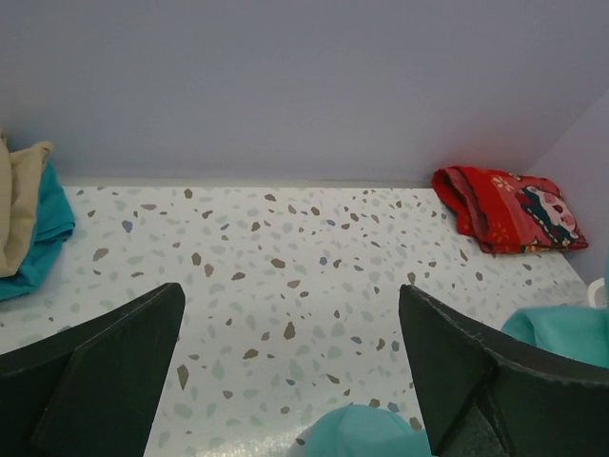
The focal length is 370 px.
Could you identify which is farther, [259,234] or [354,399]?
[259,234]

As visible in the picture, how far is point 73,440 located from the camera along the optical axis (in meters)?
0.08

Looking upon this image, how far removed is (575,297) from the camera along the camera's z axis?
0.69 meters

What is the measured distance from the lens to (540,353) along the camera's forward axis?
8.1 centimetres

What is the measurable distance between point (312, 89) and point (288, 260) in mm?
250

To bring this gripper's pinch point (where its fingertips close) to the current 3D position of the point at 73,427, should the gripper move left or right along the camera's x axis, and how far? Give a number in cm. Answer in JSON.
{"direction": "left", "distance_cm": 4.3}

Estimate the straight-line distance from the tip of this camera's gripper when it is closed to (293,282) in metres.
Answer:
0.37

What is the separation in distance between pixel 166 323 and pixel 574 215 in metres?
0.91

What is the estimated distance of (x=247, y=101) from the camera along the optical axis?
52.1cm

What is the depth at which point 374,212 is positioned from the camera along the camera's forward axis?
66.2 cm

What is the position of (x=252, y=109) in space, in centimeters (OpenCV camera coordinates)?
(-8.4, -17.5, 53.4)

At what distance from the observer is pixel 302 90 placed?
53.3 cm

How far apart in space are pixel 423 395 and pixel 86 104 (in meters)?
0.51

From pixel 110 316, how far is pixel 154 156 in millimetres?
495

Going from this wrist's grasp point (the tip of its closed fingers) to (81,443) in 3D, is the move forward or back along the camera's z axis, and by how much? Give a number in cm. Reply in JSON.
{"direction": "back", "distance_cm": 6.7}

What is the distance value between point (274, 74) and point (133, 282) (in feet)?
1.06

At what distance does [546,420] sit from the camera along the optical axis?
5.8 cm

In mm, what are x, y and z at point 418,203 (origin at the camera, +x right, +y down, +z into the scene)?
(208, -55, 719)

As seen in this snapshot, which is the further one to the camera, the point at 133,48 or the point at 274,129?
the point at 274,129

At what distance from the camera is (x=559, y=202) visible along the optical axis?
79.3 centimetres

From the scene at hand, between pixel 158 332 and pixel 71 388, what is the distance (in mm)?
45

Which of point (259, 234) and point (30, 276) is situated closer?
point (30, 276)

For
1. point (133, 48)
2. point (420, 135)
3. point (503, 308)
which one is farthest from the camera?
point (420, 135)

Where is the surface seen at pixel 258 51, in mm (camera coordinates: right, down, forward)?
(-67, -228, 469)

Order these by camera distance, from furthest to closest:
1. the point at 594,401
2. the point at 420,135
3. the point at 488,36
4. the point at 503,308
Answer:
the point at 420,135 → the point at 503,308 → the point at 488,36 → the point at 594,401

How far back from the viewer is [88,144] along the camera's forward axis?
502 mm

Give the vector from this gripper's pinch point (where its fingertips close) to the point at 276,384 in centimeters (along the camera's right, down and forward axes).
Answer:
(-3.1, 15.1, 27.7)
